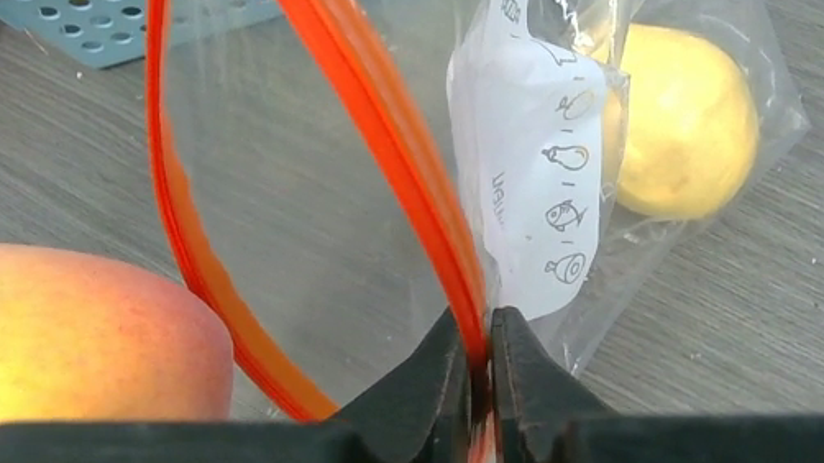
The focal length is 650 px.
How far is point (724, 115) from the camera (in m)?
0.251
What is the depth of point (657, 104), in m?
0.250
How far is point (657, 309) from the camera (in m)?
0.295
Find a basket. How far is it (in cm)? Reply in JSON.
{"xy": [77, 4], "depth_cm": 28.4}
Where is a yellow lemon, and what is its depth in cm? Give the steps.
Pixel: (690, 151)
Opposite edges: (685, 219), (692, 35)
Apparent span = √((692 − 685)² + (219 − 35)²) = 184 px
Real span ≈ 7.5 cm
Depth = focal length × real span / apparent span = 650 × 7.5 / 184 = 26.5 cm
